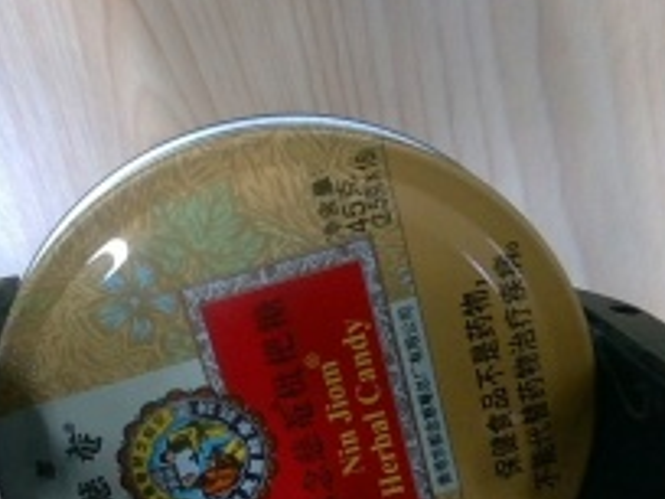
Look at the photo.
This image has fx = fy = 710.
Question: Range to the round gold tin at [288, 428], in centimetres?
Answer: Around 7.9 cm

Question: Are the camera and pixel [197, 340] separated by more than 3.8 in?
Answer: Nope

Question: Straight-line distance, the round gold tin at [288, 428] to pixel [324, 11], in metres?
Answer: Around 0.153 m

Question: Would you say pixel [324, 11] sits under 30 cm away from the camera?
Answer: Yep

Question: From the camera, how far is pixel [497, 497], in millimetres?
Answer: Around 86 mm

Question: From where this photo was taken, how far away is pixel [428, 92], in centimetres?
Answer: Around 21.7 cm

